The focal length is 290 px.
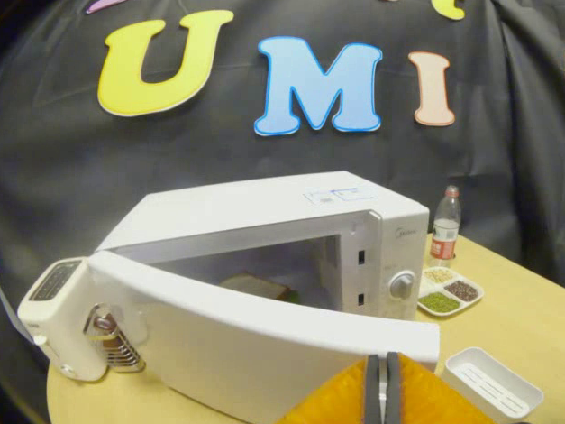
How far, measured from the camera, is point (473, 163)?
2.760ft

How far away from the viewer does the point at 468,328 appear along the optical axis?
41.8cm

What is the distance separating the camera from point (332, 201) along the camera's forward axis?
1.330ft

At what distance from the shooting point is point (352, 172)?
2.589 ft

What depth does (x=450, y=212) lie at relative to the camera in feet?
1.93

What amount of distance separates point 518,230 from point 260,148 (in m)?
1.02

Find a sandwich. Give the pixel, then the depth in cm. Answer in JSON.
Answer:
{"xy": [260, 286], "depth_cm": 50.6}

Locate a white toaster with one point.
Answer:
(53, 318)

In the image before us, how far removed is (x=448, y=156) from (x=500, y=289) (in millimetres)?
545

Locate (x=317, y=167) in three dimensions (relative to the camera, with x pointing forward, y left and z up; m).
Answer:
(0.761, -0.090, 0.135)

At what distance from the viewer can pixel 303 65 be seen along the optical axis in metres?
0.68

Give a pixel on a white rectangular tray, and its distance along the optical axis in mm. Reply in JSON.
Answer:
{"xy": [493, 381], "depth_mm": 272}

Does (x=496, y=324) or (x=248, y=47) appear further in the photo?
(x=248, y=47)

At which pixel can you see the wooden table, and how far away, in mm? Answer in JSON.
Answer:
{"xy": [558, 331], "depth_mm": 325}

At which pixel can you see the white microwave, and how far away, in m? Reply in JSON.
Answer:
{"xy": [269, 214], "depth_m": 0.372}

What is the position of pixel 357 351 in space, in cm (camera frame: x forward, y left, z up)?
(13.2, -3.5, -8.3)

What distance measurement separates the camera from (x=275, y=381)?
0.18 meters

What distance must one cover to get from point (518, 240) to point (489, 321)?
694mm

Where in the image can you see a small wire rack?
(112, 340)

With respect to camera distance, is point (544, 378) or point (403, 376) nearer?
point (403, 376)

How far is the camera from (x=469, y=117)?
81.8cm

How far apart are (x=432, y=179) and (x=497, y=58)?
66.4 centimetres

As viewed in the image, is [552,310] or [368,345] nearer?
[368,345]
